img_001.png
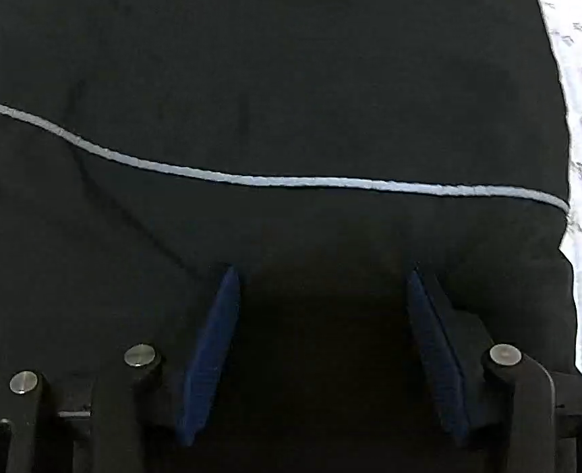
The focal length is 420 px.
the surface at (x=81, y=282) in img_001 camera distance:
126 mm
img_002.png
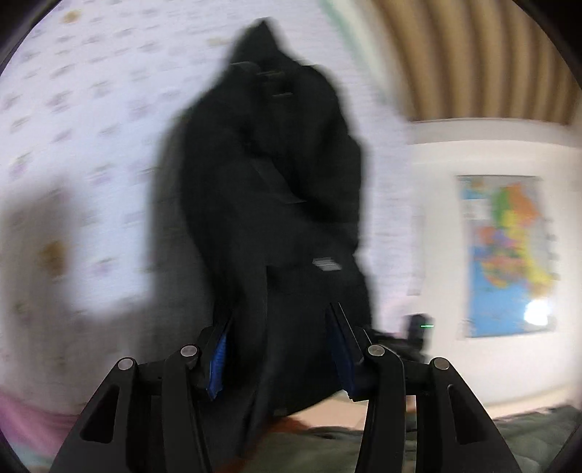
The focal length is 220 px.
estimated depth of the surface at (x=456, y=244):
864 mm
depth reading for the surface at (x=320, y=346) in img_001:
123 mm
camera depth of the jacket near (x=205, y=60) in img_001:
144 mm
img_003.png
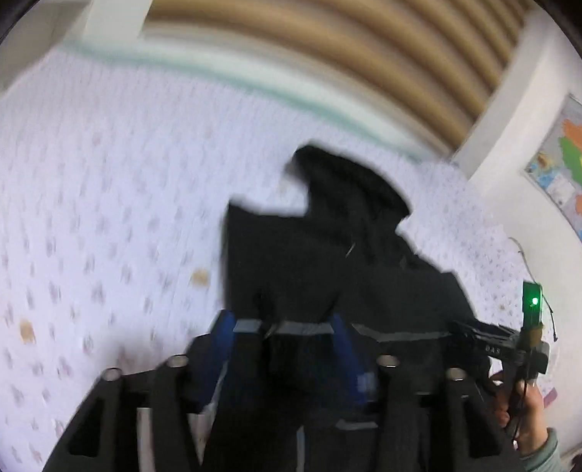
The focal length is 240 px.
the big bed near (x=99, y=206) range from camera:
222 mm
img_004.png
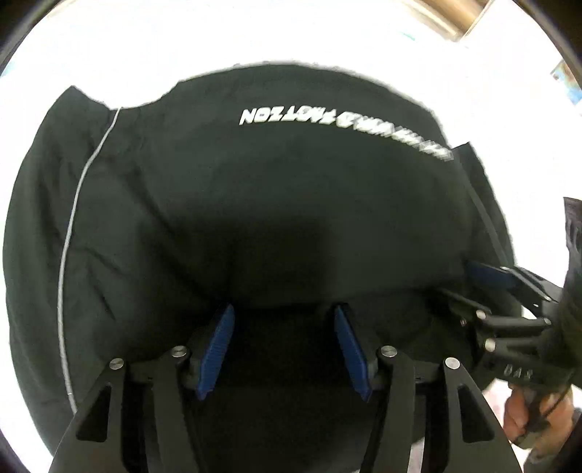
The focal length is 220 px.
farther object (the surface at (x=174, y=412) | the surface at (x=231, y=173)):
the surface at (x=231, y=173)
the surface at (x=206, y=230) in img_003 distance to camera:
281 mm
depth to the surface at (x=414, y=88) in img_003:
640 mm
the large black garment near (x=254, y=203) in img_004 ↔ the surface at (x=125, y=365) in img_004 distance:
106 mm
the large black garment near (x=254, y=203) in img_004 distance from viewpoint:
127 mm
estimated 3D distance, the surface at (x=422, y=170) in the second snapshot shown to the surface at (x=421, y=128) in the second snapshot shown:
235 mm
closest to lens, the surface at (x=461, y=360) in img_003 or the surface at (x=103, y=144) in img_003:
the surface at (x=461, y=360) in img_003
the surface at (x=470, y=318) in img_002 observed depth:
749 mm
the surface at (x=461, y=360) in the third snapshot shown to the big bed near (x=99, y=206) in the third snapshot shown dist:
483 mm
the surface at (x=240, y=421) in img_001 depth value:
116 mm
